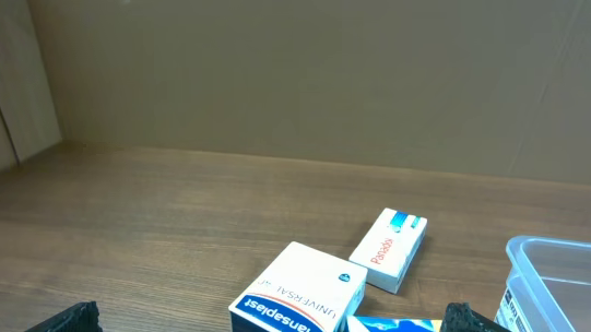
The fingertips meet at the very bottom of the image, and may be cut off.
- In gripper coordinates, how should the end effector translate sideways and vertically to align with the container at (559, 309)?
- right by 15.9 cm / down by 7.0 cm
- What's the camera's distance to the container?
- roughly 19.4 cm
